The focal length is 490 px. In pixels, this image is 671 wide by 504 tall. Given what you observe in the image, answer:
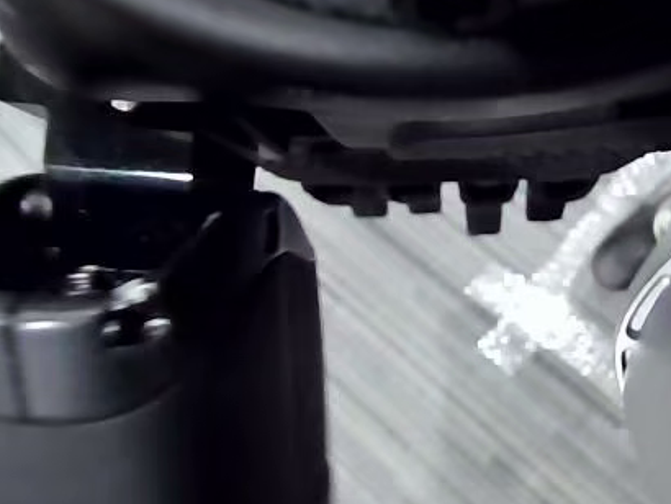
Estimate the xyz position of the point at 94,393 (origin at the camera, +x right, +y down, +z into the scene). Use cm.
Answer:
(-2.1, 1.3, 4.7)

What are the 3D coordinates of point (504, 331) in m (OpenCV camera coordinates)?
(0.213, 0.101, 0.601)

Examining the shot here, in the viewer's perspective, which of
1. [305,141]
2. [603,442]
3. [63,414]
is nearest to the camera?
[63,414]

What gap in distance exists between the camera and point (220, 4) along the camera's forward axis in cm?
5.1

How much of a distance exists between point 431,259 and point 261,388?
1.936ft

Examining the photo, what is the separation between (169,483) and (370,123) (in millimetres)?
45

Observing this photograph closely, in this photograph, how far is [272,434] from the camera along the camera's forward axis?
0.188 feet

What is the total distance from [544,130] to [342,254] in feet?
2.031

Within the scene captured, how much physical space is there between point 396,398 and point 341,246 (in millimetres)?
220

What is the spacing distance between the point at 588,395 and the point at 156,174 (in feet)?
2.075

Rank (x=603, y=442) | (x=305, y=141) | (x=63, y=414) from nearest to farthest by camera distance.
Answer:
1. (x=63, y=414)
2. (x=305, y=141)
3. (x=603, y=442)

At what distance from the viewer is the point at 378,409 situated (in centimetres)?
67.7

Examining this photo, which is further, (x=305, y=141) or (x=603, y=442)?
(x=603, y=442)

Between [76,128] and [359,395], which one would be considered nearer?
[76,128]

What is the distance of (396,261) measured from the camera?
0.651 metres

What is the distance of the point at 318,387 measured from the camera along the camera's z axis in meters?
0.077

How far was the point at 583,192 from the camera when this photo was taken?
0.301 ft

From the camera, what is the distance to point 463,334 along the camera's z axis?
622 millimetres

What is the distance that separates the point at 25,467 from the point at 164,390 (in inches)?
0.56

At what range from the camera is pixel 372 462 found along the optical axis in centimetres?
68.5

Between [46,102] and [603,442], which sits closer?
[46,102]

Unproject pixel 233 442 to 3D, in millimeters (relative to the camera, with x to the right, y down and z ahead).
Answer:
(-10, 20, 53)

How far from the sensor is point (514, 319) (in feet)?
1.955
